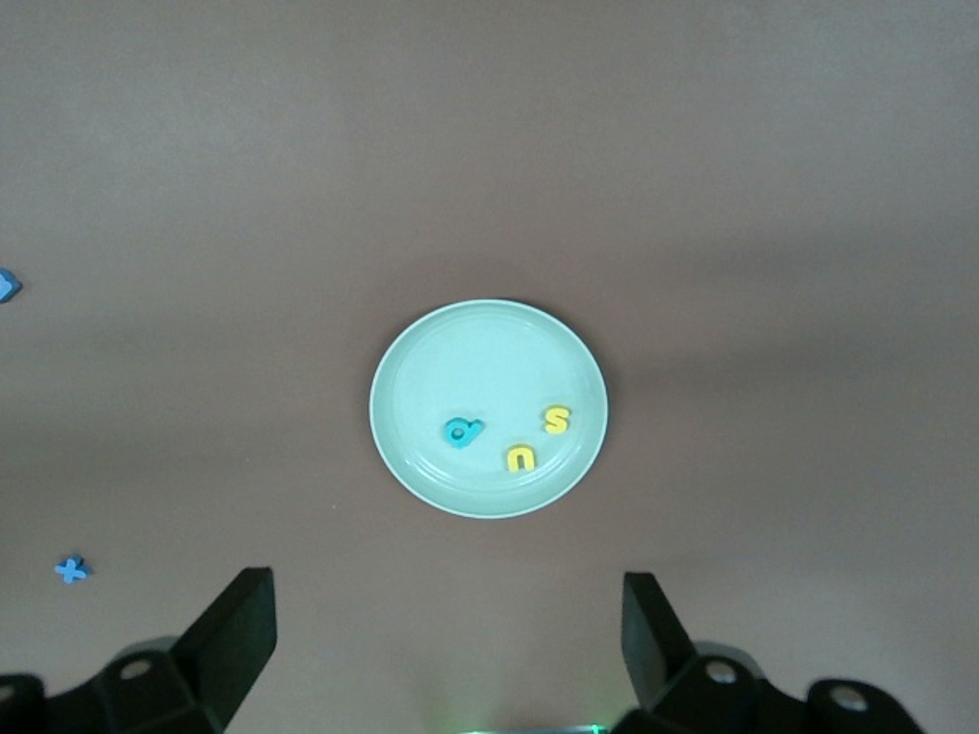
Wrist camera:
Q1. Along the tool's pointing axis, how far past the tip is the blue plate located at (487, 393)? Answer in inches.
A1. 13.7 in

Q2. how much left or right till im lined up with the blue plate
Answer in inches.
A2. right by 0.4 in

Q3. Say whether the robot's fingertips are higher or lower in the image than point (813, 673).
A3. higher

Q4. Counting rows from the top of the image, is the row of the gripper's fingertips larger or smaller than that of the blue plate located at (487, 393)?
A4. larger

